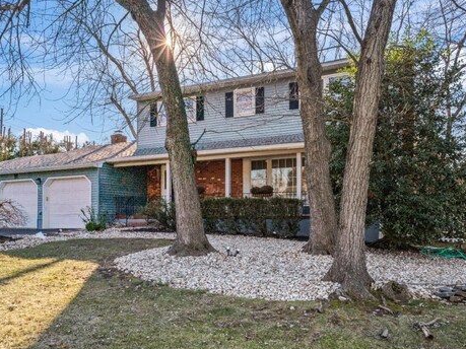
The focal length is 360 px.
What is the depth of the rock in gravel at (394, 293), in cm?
465.6
